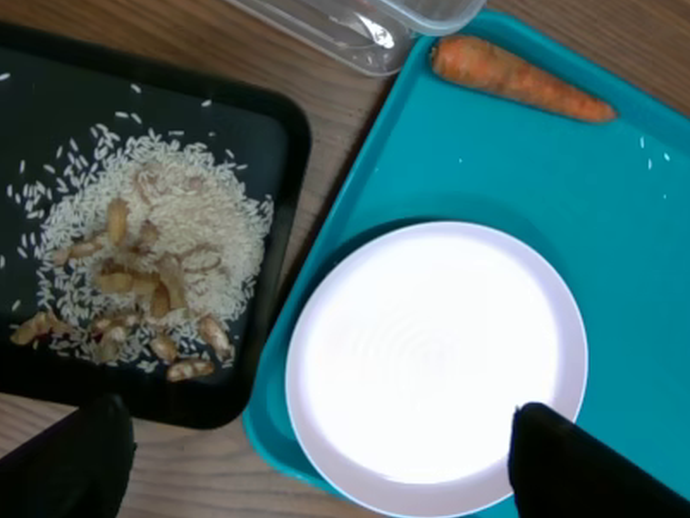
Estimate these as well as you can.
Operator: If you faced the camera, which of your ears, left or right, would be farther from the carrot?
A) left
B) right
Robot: B)
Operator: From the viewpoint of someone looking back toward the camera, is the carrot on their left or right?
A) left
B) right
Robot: A)
